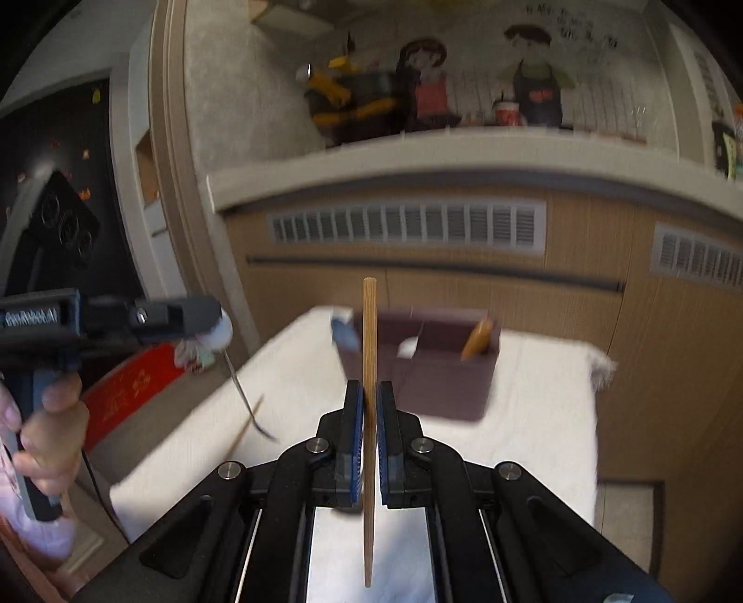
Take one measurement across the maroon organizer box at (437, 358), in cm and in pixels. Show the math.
True size ≈ 13.1 cm
Opposite edges: (435, 416), (439, 309)
Size in pixels = √((439 − 435)² + (416 − 309)²) = 107 px
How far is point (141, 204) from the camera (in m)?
1.353
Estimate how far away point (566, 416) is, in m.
0.282
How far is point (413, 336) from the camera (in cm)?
36.8
